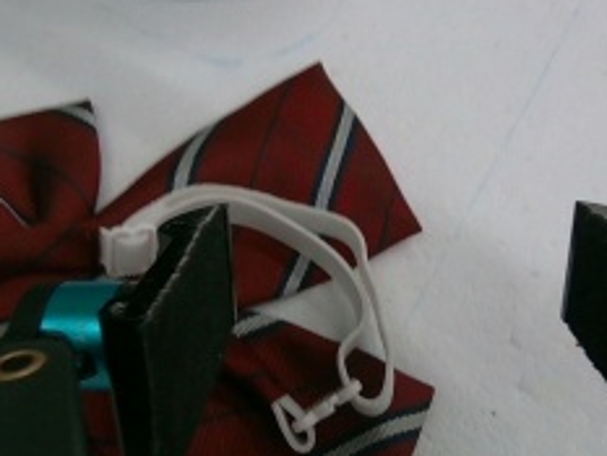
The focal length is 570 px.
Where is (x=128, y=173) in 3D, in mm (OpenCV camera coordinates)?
(-49, -16, 164)

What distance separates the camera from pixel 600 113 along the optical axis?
181mm

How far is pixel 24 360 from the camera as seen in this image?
6.9 centimetres

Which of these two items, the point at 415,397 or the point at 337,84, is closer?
the point at 415,397

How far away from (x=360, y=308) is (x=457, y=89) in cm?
8.3

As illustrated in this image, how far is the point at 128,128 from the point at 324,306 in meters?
0.078

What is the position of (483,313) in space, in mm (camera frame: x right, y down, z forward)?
(49, 23, 151)

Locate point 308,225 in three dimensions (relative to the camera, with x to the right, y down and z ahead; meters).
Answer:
(0.002, -0.001, 0.150)

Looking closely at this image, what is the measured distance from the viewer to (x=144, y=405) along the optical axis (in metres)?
0.071

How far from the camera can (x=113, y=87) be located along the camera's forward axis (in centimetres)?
17.6

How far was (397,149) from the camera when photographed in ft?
0.561

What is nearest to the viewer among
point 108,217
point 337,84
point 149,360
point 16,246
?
point 149,360

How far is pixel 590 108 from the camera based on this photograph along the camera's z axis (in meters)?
0.181

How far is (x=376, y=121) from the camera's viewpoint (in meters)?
0.175

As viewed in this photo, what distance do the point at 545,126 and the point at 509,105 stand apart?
1.3cm

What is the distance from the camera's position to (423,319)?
0.492 feet

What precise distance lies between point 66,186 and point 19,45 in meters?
0.060

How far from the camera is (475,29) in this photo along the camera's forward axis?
0.633 feet

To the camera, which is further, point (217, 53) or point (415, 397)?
point (217, 53)

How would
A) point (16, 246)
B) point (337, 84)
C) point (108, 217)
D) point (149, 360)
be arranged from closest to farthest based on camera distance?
1. point (149, 360)
2. point (16, 246)
3. point (108, 217)
4. point (337, 84)

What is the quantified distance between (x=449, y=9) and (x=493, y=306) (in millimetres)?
108

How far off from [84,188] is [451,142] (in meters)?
0.107
